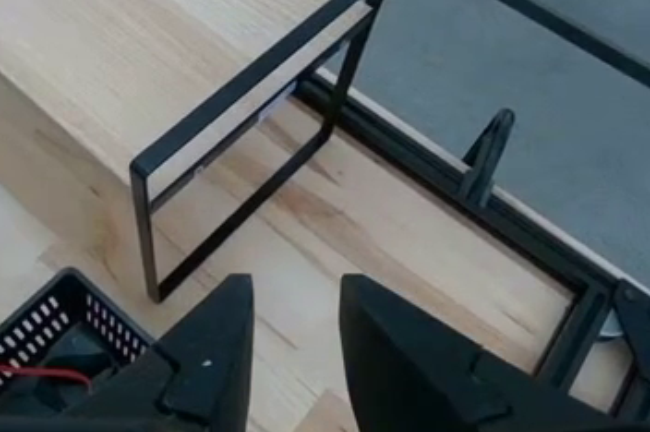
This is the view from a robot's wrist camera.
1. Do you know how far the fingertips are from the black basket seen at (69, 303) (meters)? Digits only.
0.309
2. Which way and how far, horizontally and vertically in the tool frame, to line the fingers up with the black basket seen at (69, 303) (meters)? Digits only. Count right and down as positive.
[-0.123, 0.147]
